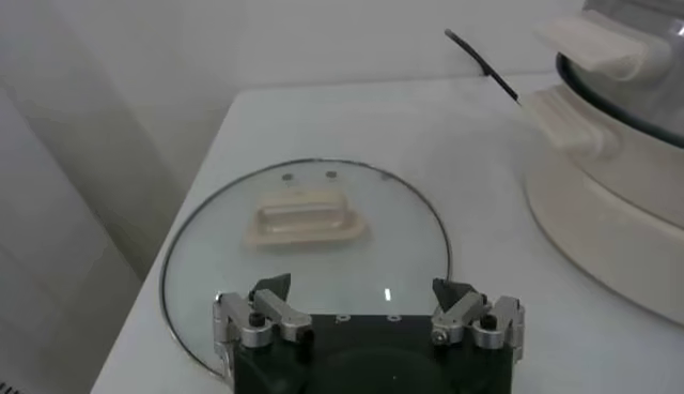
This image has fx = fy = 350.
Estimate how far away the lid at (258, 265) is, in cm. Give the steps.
Actual size ≈ 28.0 cm
Opposite edges: (160, 294), (437, 215)
Size in pixels = sqrt((437 - 160)^2 + (294 - 215)^2) = 288 px
Depth = focal length * actual size / size in pixels = 350 * 28.0 / 288 = 34.0 cm
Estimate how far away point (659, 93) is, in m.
0.214
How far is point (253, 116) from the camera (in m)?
0.552
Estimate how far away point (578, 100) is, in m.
0.264
